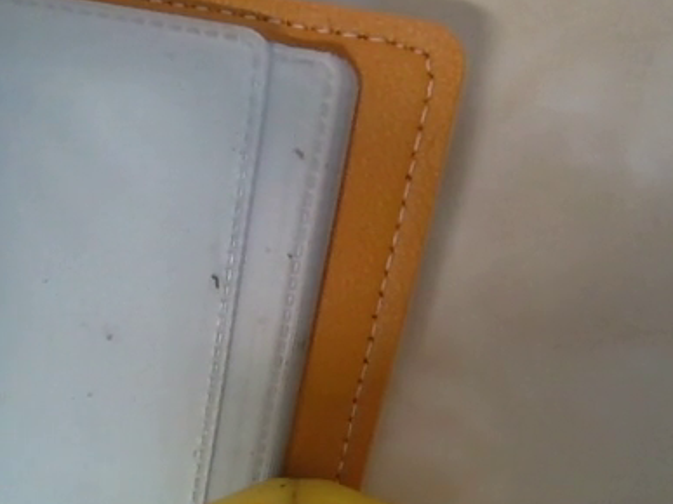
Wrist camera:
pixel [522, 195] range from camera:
0.09 m
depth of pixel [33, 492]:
0.09 m
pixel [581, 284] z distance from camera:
0.09 m
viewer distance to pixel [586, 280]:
0.09 m
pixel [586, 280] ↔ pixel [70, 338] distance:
0.07 m
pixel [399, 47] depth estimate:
0.08 m
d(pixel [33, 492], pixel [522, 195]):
0.08 m
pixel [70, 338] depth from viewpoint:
0.09 m
